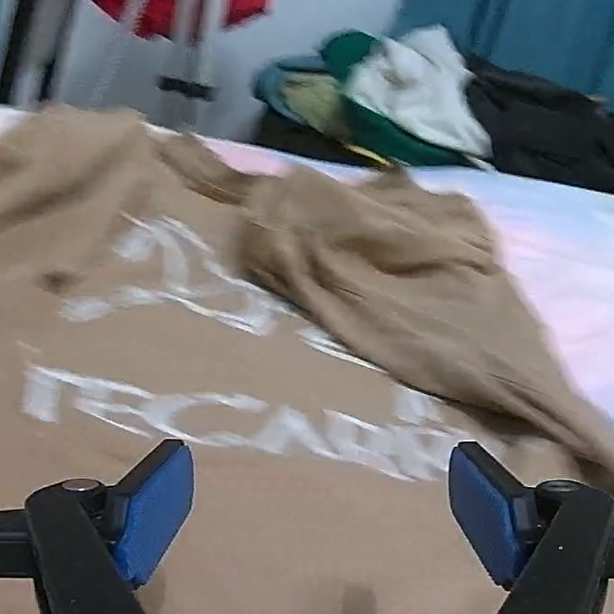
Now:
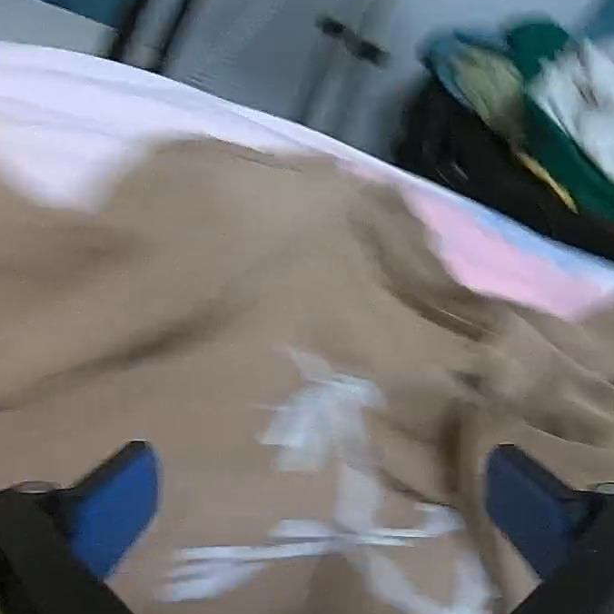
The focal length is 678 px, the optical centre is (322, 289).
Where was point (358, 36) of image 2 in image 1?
[187, 83]
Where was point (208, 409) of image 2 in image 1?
[58, 223]
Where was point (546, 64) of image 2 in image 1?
[355, 67]
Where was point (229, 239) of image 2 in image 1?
[59, 142]
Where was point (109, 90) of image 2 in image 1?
out of view
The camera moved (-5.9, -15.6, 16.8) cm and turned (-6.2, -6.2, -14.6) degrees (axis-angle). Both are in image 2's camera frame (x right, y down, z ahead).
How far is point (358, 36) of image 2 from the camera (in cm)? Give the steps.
Same point in image 1: (187, 83)
Lens distortion: too large to triangulate
Depth ≈ 107.5 cm
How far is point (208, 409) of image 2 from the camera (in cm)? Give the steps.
Same point in image 1: (58, 223)
Lens distortion: too large to triangulate
Depth ≈ 22.5 cm
